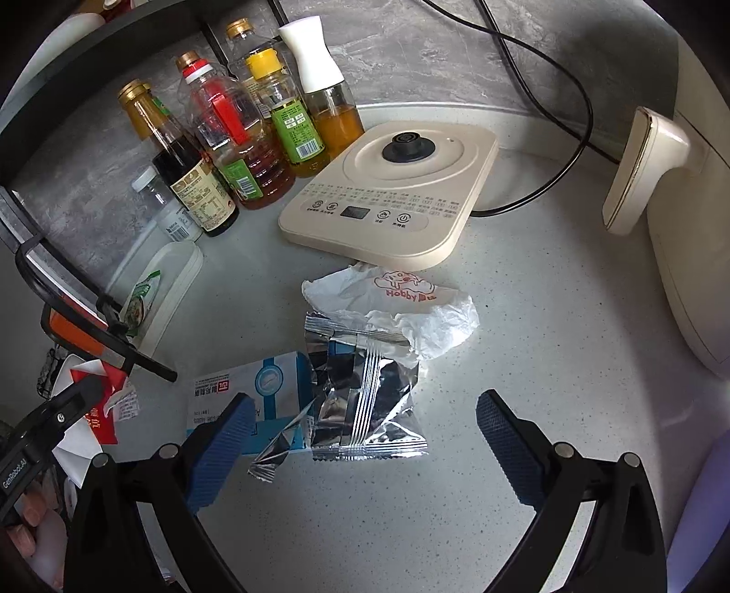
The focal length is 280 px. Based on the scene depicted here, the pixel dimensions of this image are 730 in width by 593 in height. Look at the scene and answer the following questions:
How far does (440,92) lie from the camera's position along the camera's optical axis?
256 mm

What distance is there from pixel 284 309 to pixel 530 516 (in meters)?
0.234

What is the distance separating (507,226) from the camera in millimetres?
209

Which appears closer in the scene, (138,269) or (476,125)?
(476,125)

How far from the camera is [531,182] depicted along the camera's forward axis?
0.229m

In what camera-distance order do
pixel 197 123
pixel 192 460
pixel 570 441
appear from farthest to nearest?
pixel 197 123
pixel 570 441
pixel 192 460

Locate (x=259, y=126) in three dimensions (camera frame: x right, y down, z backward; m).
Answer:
(-0.124, -0.220, -0.260)

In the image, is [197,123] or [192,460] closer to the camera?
[192,460]

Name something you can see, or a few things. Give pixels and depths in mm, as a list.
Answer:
- foil packet (365, 402): 130 mm
- blue-white medicine box (256, 388): 170 mm

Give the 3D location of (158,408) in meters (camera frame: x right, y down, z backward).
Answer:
(-0.210, 0.097, -0.215)

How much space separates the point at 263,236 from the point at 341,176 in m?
0.110

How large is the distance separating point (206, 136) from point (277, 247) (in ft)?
0.569

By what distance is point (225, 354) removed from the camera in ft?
0.732

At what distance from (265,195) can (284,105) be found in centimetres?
11.9

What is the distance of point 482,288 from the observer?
188 millimetres

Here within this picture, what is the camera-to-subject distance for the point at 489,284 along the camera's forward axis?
18.8 cm

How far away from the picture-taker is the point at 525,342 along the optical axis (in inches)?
6.27

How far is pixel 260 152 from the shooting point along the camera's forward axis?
0.275 m
